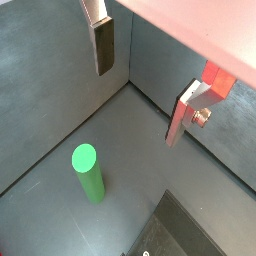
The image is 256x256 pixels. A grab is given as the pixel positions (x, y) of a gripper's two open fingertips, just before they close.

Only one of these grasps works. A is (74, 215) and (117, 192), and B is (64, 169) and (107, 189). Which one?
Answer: B

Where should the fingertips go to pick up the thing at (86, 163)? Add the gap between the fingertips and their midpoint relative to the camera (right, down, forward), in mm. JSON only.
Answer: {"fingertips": [[71, 182], [105, 160]], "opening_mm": 54, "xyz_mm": [-53, 46, 230]}

